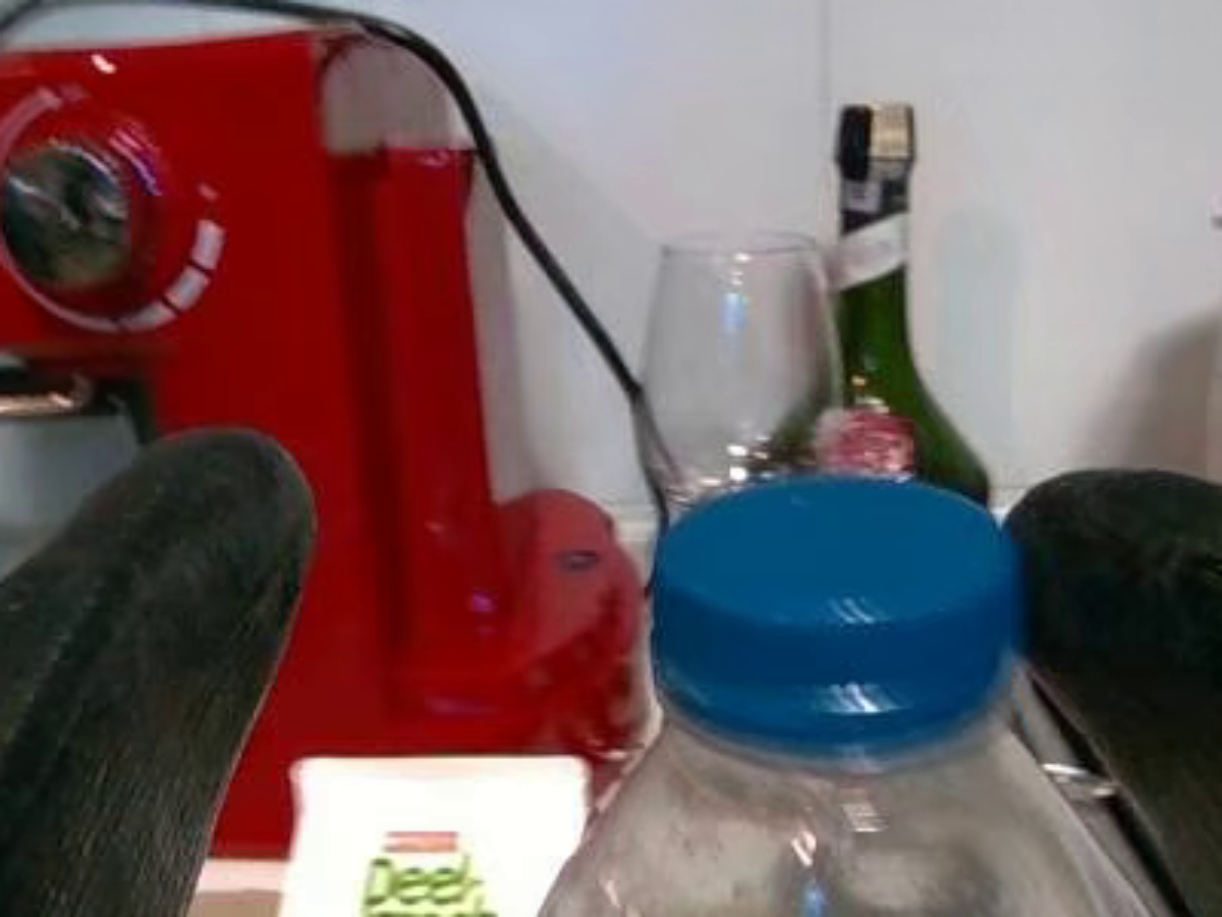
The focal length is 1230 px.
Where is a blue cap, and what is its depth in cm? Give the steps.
Position in the image: (832, 609)
Edges: (655, 617), (1018, 617)
Size in pixels = 1018 − 655 = 363 px
Physical size ≈ 2.8 cm
Distance = focal length × physical size ÷ size in pixels = 1230 × 2.8 ÷ 363 = 9.5 cm
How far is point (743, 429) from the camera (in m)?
0.488
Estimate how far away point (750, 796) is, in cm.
9.8
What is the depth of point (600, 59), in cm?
54.8
